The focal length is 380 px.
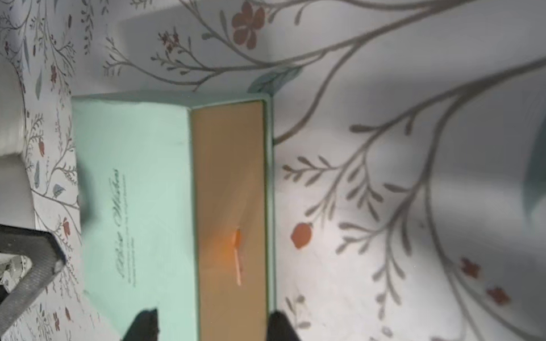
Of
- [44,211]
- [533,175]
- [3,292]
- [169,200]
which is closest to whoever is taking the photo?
[533,175]

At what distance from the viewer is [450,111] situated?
0.09 meters

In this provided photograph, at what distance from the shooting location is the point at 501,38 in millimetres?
84

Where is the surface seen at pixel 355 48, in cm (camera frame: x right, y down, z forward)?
(2.1, -3.1, 10.5)

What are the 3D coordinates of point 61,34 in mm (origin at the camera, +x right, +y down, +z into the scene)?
(-149, -88, 241)

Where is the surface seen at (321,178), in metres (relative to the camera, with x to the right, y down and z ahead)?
(0.013, 0.001, 0.121)

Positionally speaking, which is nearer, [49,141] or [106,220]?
[106,220]

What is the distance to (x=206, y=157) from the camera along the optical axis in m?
0.11

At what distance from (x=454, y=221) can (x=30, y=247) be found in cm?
14.9

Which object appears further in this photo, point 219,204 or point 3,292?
point 3,292

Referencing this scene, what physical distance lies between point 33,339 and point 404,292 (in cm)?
46.6

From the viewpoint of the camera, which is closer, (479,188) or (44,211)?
(479,188)

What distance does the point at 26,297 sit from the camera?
0.16 metres

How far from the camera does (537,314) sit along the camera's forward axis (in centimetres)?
9.2

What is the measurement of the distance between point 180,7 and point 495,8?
11.2 centimetres

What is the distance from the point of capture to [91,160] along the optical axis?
14.6 centimetres

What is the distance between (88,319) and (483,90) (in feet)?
0.96

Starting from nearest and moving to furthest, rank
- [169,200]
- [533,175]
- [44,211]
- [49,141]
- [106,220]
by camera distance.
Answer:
[533,175]
[169,200]
[106,220]
[49,141]
[44,211]

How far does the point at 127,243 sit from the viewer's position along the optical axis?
0.14 meters

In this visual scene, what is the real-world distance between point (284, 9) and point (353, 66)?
0.095ft

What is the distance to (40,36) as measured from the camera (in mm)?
270

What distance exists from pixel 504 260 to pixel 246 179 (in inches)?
2.62

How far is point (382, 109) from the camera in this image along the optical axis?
104 millimetres
